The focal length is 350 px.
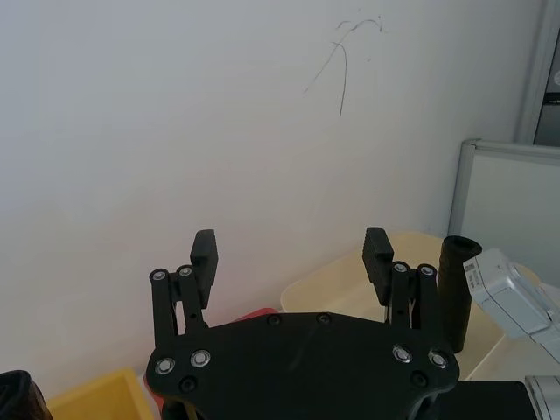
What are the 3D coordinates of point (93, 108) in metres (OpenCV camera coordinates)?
(-0.184, -0.101, 0.339)

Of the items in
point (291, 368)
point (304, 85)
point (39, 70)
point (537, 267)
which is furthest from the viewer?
point (537, 267)

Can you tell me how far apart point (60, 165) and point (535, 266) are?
95.1 centimetres

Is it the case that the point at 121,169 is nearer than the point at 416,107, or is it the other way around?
the point at 121,169

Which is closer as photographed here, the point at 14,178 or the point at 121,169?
the point at 14,178

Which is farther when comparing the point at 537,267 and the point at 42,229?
the point at 537,267

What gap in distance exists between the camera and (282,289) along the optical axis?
58.3cm

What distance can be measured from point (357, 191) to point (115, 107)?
1.444ft

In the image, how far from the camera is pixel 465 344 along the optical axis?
0.53 metres

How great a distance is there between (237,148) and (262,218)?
115mm

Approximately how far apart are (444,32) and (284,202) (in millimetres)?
469

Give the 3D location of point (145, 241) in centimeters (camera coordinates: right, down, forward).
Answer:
(-15.8, 3.5, 40.7)

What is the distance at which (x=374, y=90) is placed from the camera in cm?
59.3

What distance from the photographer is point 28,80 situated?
30.1cm

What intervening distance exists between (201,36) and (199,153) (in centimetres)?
13.3

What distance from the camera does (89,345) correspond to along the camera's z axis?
1.266ft

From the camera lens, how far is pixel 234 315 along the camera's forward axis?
521 millimetres

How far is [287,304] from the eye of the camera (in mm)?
532

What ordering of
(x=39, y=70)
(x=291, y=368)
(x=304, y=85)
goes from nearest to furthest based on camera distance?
(x=291, y=368) < (x=39, y=70) < (x=304, y=85)

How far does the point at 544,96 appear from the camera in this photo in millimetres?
960

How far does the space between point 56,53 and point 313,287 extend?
454 mm

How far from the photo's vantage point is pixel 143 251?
0.41 meters

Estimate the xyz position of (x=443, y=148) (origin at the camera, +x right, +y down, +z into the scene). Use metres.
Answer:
(0.376, -0.144, 0.785)
